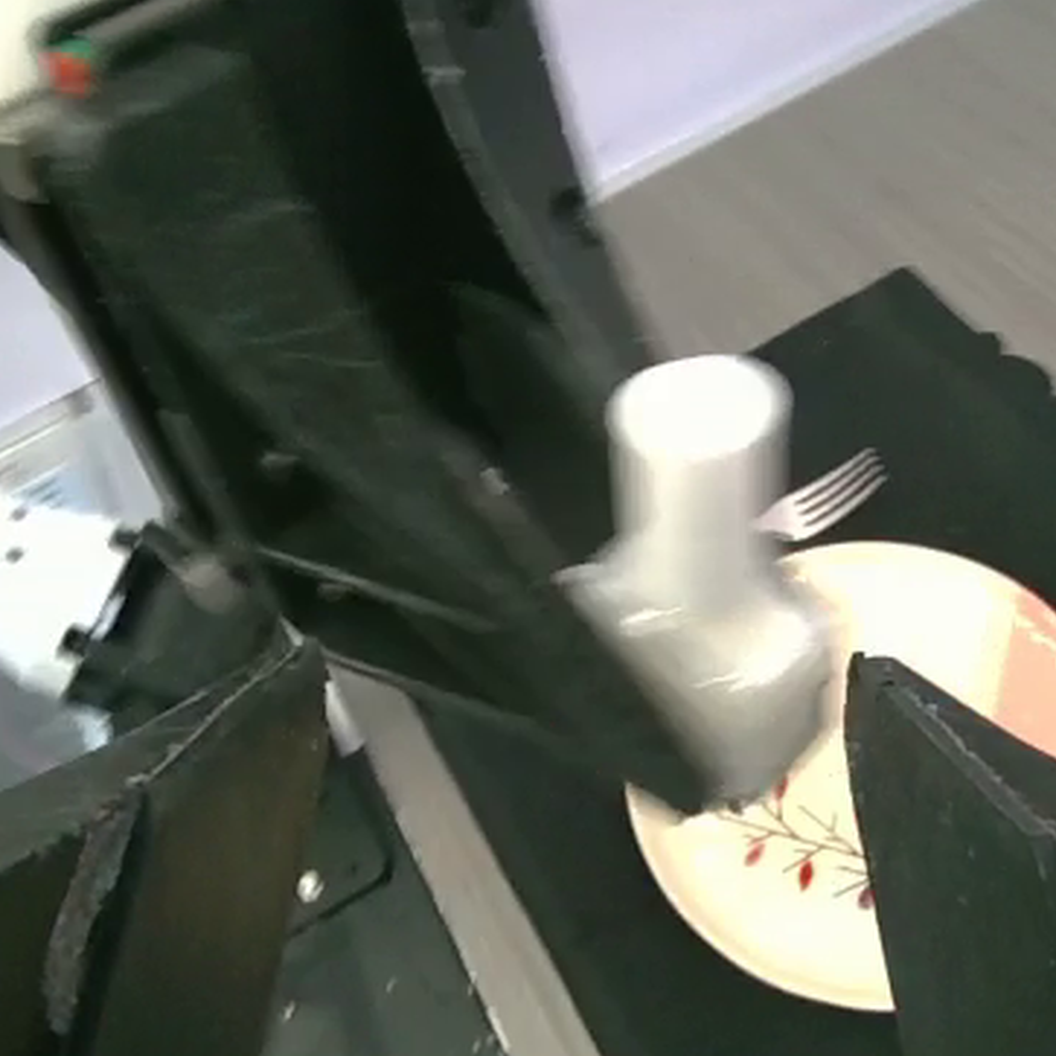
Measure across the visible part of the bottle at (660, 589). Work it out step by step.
Physical span ≈ 2.8 cm
Edges: (575, 603), (785, 570)
Span in pixels = √((785 - 575)² + (603 - 570)²) = 213 px
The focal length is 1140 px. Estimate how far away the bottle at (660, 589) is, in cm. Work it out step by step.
Distance = focal length × physical span / span in pixels = 1140 × 2.8 / 213 = 15.0 cm
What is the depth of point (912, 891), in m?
0.114
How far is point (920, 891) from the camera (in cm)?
11.1
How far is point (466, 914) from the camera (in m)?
0.493
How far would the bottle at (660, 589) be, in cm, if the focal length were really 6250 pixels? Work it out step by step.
Distance = focal length × physical span / span in pixels = 6250 × 2.8 / 213 = 82.2 cm
